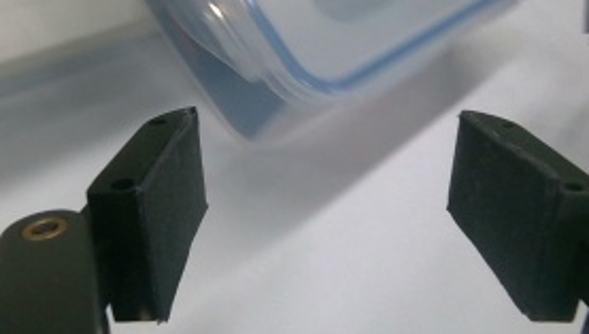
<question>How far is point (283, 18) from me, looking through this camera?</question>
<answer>around 15cm</answer>
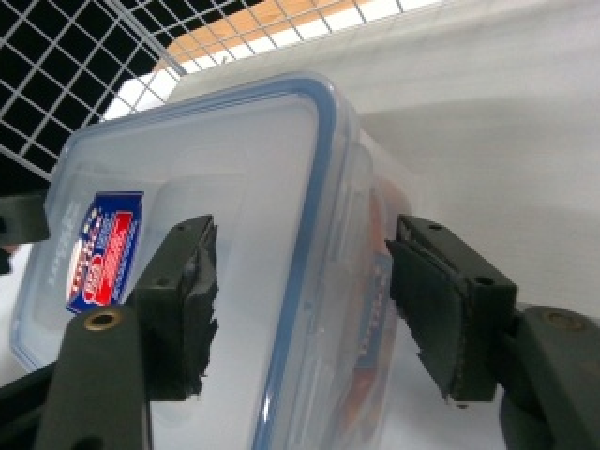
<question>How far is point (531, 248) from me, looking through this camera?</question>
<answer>around 14cm</answer>
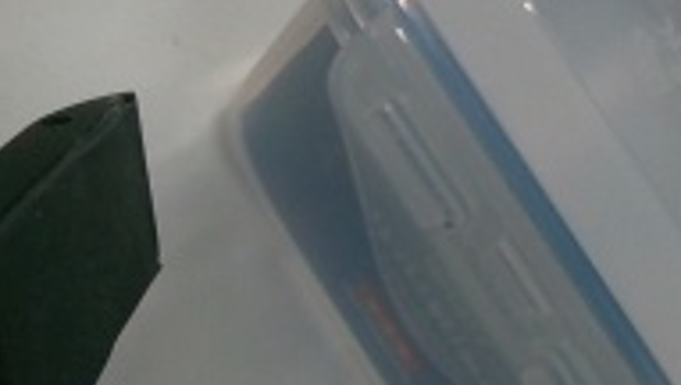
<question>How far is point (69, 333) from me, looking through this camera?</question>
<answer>around 8cm</answer>
